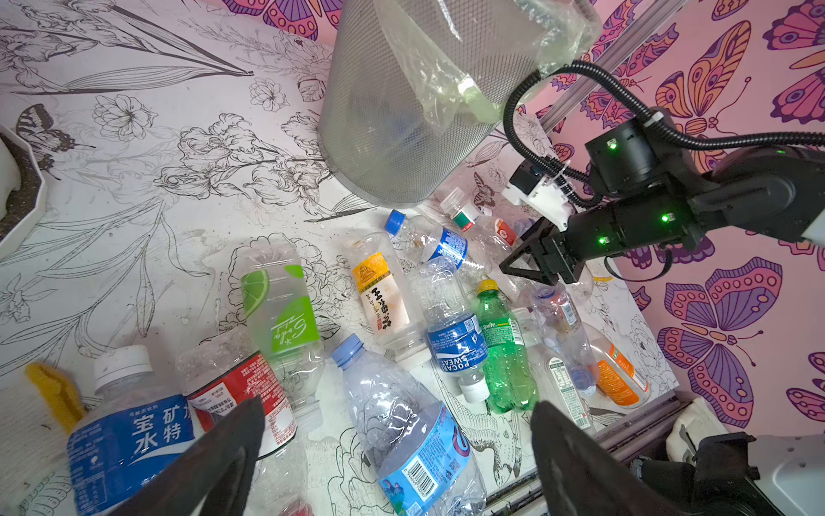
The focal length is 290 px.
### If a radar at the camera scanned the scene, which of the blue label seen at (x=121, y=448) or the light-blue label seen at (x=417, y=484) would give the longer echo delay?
The light-blue label

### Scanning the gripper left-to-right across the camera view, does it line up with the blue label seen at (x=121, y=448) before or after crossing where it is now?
Before

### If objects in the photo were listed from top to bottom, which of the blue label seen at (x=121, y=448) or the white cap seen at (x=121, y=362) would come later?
The blue label

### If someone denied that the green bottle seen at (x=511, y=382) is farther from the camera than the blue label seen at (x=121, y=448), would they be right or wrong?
Wrong

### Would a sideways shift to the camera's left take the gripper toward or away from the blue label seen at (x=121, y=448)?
Toward

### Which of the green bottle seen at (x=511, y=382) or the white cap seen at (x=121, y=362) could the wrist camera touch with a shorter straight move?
The white cap

